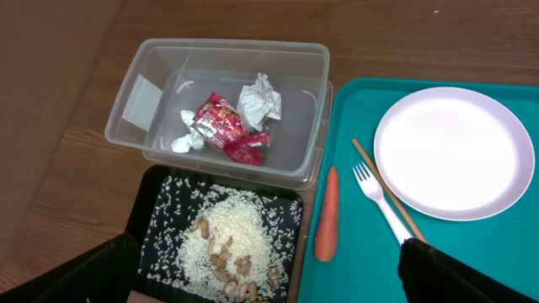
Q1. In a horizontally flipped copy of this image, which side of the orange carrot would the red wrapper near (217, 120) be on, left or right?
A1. Right

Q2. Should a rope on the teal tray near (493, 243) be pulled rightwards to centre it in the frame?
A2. No

